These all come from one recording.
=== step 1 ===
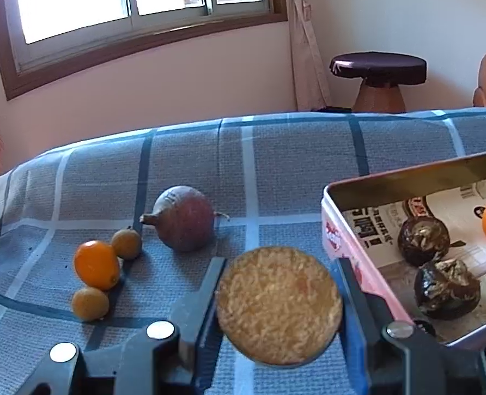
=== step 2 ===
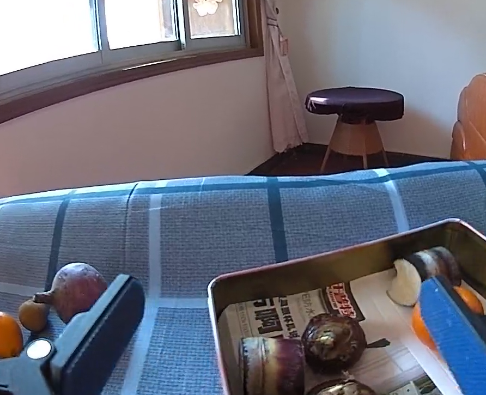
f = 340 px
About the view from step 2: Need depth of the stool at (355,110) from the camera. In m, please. 1.71 metres.
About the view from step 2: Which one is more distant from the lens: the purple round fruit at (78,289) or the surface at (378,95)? The surface at (378,95).
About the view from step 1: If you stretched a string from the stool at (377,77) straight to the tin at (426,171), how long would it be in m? 1.72 metres.
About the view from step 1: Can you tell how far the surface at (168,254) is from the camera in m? 0.27 metres.
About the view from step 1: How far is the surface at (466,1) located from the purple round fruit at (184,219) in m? 2.40 metres.
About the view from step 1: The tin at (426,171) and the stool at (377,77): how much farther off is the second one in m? 1.47 metres.
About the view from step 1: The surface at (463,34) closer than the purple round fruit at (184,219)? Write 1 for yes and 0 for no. 0
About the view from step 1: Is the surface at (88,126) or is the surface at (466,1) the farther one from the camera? The surface at (466,1).
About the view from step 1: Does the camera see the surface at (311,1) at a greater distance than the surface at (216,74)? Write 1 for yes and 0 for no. 1
